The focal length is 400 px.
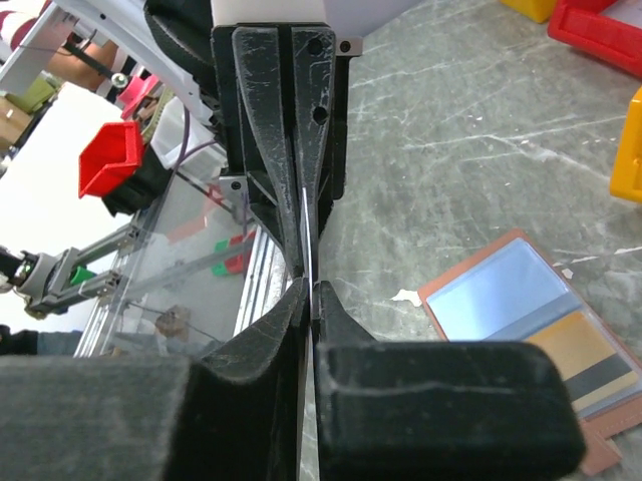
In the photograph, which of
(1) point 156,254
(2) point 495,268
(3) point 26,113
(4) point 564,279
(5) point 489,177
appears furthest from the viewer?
(3) point 26,113

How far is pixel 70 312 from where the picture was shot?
1.006 m

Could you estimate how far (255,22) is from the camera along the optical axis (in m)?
0.198

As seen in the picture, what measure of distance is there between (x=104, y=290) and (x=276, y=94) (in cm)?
77.8

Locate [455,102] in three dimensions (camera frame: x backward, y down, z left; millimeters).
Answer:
(-466, -160, -151)

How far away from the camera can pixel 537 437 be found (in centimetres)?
2.9

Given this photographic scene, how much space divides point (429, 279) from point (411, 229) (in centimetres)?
6.3

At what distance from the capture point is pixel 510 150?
1.266 ft

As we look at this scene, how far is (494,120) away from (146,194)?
0.750 m

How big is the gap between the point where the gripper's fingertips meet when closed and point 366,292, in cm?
26.6

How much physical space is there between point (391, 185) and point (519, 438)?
0.444 meters

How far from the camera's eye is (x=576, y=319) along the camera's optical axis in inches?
10.75

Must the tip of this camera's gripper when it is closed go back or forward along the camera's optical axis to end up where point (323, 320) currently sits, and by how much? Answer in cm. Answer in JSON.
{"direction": "back", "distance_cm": 5.0}

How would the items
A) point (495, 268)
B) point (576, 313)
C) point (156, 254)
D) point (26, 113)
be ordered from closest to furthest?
1. point (576, 313)
2. point (495, 268)
3. point (156, 254)
4. point (26, 113)

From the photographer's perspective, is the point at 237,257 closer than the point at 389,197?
No

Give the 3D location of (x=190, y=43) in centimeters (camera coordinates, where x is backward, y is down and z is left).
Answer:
(-26.0, -12.9, 9.2)

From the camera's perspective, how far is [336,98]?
8.87 inches

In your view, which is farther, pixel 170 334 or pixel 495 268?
pixel 170 334

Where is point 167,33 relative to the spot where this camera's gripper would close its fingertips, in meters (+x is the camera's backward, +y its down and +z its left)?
(-0.111, -0.153, 0.105)

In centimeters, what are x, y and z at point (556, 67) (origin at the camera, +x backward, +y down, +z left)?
(-40.0, -17.5, -23.4)

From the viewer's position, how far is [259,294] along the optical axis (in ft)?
1.684

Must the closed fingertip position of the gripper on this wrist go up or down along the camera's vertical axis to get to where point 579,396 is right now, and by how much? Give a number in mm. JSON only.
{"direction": "down", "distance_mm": 85}

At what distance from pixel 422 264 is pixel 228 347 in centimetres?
32.0

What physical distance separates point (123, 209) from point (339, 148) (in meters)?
0.846

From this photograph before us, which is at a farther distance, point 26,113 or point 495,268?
point 26,113

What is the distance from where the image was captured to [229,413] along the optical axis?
0.135 ft

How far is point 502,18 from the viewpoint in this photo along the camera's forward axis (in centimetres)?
48.8
